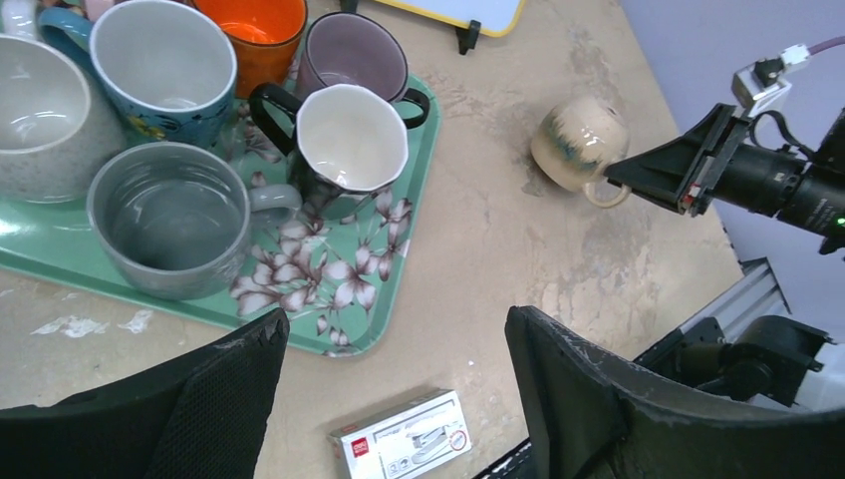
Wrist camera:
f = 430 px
On which side, left or right, of the fingers is the orange mug at pixel 262,24?
(1) left
(2) right
=> (1) left
On which side, left or right, of the fingers is the glazed beige ceramic mug at pixel 579,142?
(1) left
(2) right
=> (2) right
On which side, left or right, of the fingers is the green floral tray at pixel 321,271?
(1) left
(2) right
=> (1) left
How far in front of the tool tip does the green floral tray sit along the tool axis, ignoring sideways offset?
(1) 0.16 m
(2) 0.23 m
(3) 0.34 m
(4) 0.11 m
=> (1) 0.16 m
What's the forward offset of the orange mug at pixel 262,24 from the fingertips along the tool axis?
(1) 0.34 m
(2) 0.63 m
=> (1) 0.34 m
